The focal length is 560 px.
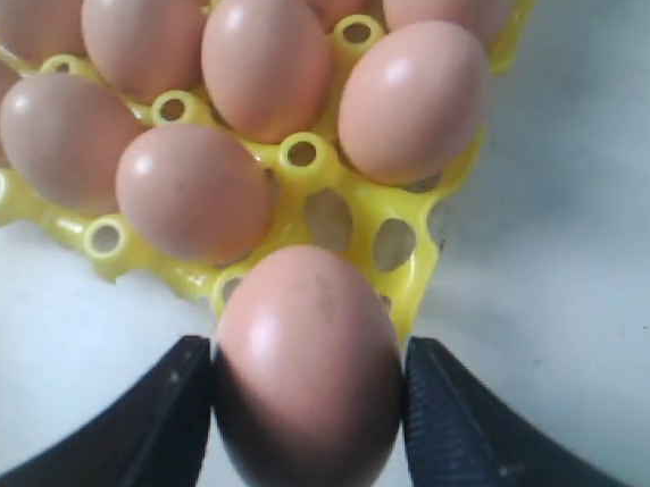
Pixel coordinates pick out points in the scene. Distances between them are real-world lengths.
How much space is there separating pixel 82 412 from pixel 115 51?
0.130 meters

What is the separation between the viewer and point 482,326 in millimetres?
202

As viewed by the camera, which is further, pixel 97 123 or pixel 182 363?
pixel 97 123

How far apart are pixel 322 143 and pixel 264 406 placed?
0.097 metres

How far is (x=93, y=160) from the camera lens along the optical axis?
178mm

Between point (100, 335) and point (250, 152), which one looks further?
point (100, 335)

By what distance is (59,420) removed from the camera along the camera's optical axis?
20.8 centimetres

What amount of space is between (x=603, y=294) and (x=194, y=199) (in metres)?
0.145

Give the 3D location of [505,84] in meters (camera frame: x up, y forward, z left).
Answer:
(0.066, 0.232, -0.074)

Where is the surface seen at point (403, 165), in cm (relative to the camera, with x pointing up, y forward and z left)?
(2.4, 17.1, -2.4)

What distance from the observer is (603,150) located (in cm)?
21.8

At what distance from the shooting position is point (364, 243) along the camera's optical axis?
0.190m

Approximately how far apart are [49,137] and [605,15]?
8.77 inches

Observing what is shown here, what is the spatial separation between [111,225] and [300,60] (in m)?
0.082

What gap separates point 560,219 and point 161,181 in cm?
14.5

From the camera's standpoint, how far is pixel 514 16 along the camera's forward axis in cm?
19.7

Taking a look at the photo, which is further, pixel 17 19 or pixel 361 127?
pixel 17 19

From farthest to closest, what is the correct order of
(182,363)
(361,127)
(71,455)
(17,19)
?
(17,19)
(361,127)
(182,363)
(71,455)

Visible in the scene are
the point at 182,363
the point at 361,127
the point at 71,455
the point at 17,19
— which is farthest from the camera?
the point at 17,19

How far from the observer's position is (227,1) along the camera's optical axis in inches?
6.72

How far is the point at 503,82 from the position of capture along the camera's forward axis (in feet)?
0.764

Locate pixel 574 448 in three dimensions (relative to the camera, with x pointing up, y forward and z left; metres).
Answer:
(-0.066, 0.187, -0.081)

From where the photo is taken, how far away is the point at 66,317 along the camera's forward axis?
222mm
